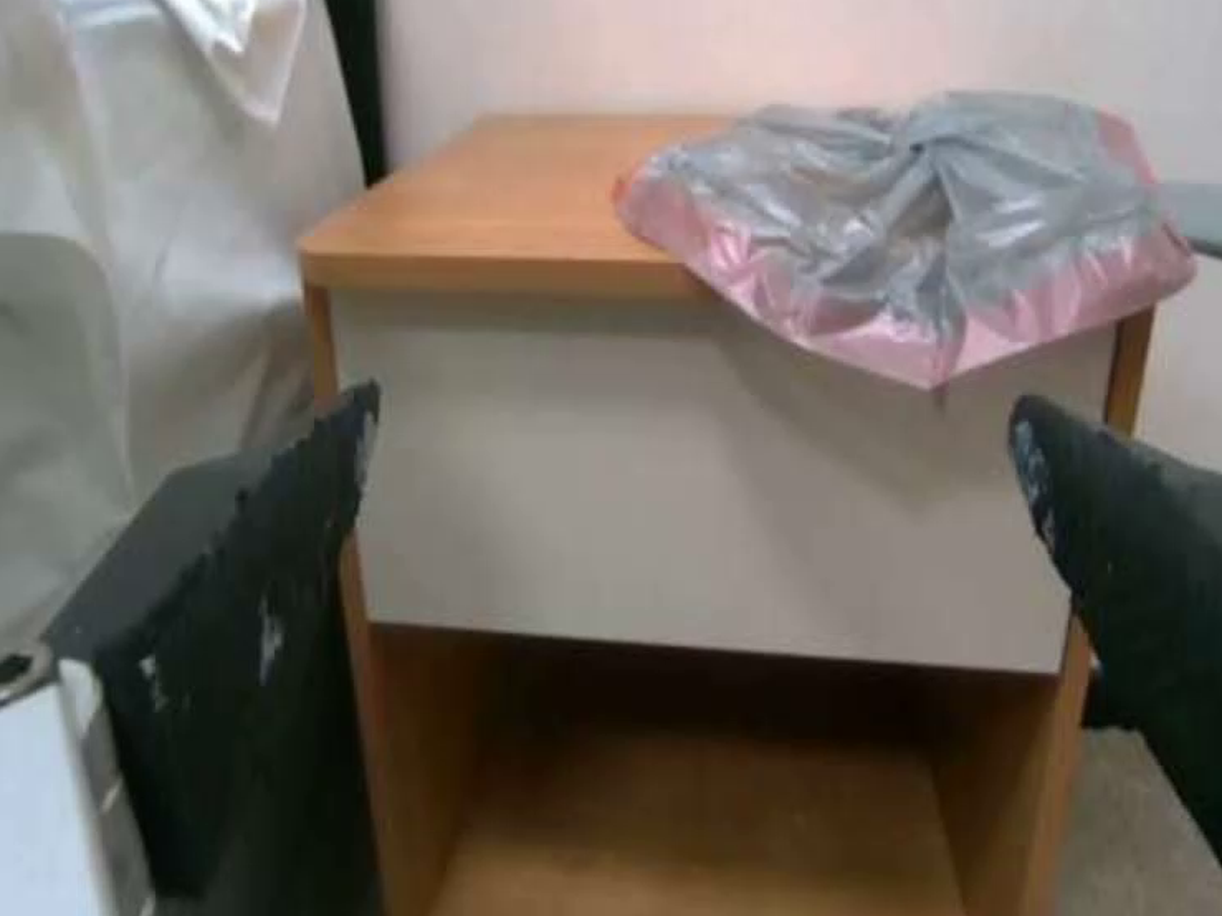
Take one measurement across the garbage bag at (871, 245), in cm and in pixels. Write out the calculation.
True size: about 18.7 cm
Edge pixels: (684, 261), (1170, 221)
Apparent size = sqrt((1170 - 684)^2 + (261 - 221)^2) = 488 px
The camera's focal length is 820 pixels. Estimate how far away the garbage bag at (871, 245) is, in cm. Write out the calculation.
Depth = focal length * true size / apparent size = 820 * 18.7 / 488 = 31.4 cm
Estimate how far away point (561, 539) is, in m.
0.411
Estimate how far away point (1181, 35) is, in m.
0.590
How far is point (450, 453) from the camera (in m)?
0.404
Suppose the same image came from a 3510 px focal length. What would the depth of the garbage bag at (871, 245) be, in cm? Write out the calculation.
Depth = focal length * true size / apparent size = 3510 * 18.7 / 488 = 134.5 cm
